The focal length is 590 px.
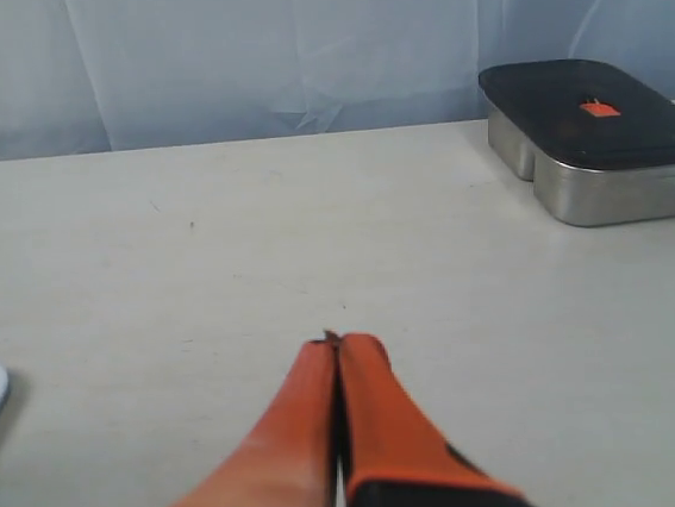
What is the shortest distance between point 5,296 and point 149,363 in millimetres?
152

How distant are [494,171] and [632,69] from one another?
0.297 m

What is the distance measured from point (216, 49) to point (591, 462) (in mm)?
565

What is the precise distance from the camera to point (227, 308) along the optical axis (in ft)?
1.500

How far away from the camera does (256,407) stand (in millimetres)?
383

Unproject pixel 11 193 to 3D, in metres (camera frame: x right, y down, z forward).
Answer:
(-0.333, -0.062, 0.601)

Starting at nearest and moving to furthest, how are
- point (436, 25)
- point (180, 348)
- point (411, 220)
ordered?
point (180, 348) → point (411, 220) → point (436, 25)

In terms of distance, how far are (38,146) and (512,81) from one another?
0.569m

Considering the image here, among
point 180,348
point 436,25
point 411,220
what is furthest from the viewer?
point 436,25

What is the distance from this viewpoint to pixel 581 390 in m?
0.391

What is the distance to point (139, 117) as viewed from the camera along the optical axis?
71.5 centimetres

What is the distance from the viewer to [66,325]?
44.6cm

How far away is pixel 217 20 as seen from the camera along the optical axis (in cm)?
65.7

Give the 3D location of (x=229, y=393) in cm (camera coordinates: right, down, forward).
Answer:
(-7.1, 9.2, 39.2)

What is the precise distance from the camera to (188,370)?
408mm

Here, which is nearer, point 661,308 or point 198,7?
point 661,308

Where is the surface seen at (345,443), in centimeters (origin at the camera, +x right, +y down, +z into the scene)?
(0.1, 3.3, 10.5)

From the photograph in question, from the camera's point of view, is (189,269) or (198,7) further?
(198,7)

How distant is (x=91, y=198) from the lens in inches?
23.28

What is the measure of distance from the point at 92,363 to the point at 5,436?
0.067 m

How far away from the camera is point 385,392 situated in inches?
3.71

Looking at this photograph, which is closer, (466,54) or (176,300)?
(176,300)

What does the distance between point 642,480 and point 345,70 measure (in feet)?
1.758
